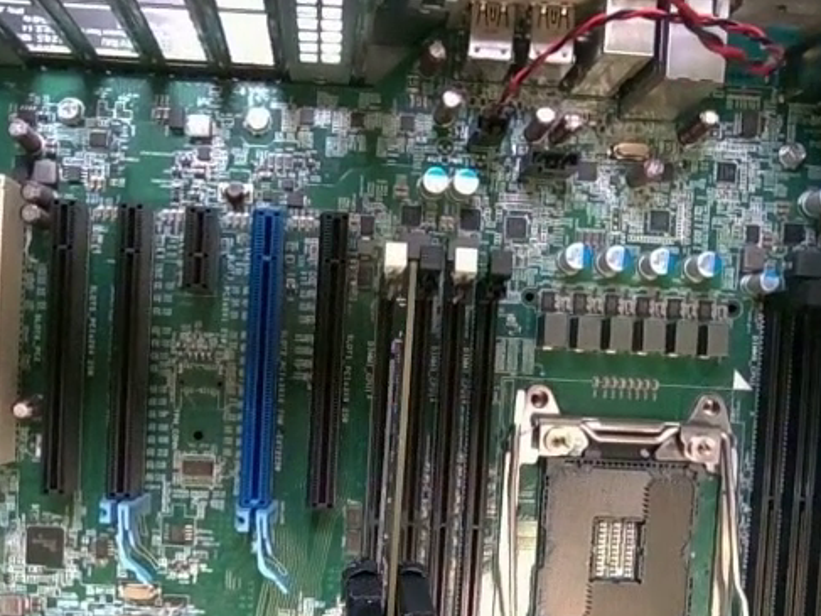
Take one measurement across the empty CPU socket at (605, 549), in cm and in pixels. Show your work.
Actual span ~ 4.7 cm
Endpoints: (543, 545), (686, 555)
Span in pixels = sqrt((686 - 543)**2 + (555 - 545)**2) = 143 px
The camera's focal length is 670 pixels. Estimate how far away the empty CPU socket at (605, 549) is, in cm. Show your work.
Depth = focal length * actual span / span in pixels = 670 * 4.7 / 143 = 22.0 cm
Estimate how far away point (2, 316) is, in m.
0.194
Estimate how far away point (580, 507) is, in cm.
21.0
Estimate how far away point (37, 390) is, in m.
0.207
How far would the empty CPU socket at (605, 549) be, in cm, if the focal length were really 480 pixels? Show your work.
Depth = focal length * actual span / span in pixels = 480 * 4.7 / 143 = 15.8 cm
